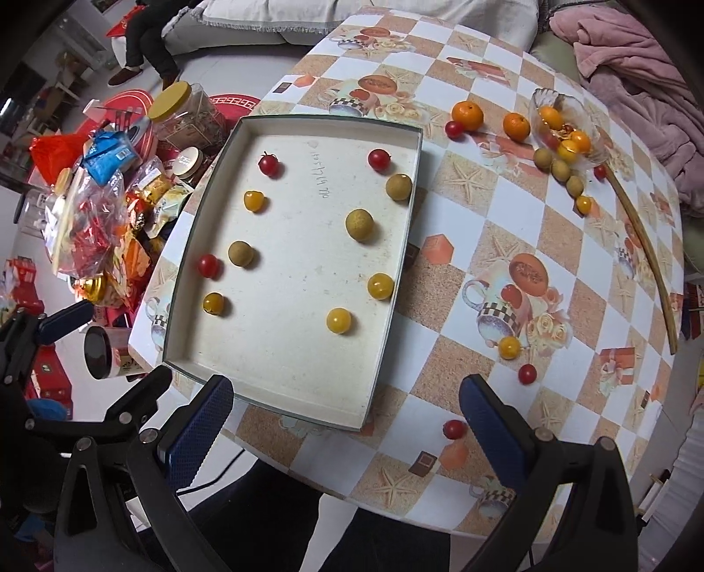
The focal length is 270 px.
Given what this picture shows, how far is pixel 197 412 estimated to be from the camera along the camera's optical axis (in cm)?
8.0

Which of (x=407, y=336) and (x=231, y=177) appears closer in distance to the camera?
(x=407, y=336)

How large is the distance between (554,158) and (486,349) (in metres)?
0.253

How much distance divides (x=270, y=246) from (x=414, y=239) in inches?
5.53

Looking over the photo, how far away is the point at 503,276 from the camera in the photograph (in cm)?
23.5

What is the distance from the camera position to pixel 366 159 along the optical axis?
259mm

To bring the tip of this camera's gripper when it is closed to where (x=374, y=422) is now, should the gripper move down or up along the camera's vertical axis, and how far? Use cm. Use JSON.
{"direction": "down", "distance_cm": 7.7}

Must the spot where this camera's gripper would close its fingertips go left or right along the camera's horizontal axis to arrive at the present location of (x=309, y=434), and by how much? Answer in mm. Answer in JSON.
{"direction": "left", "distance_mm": 36}

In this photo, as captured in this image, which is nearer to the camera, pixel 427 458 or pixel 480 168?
pixel 427 458

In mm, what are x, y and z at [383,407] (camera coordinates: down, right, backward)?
(99, 35, -236)

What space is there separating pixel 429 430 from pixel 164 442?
0.227 metres

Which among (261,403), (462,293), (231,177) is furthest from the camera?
(231,177)

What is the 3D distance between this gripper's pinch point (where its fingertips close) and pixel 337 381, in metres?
0.117

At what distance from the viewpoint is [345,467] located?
0.747ft

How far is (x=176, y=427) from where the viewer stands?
70 mm

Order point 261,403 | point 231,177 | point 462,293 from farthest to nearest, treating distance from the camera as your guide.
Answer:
point 231,177
point 462,293
point 261,403

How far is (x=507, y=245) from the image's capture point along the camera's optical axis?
237 millimetres

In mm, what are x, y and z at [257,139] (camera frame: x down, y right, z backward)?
(-198, -109, -278)

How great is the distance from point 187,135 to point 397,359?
580mm

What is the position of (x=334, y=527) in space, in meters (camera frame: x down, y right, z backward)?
(0.872, -0.042, -0.767)

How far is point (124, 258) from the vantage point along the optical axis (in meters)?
0.377

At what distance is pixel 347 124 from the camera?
0.243m

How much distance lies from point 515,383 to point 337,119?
0.326 m

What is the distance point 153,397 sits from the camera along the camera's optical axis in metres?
0.117

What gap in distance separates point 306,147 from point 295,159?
2.1 cm

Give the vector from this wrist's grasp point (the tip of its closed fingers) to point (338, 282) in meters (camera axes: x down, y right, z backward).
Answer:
(-0.053, -0.008, -0.119)
